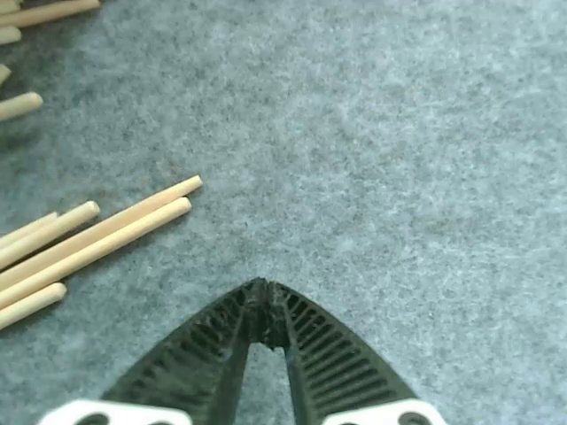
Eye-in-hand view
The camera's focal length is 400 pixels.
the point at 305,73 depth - 15 cm
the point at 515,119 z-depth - 15 cm
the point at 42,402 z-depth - 13 cm
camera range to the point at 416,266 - 14 cm
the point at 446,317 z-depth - 14 cm
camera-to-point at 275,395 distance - 13 cm
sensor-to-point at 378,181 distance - 14 cm
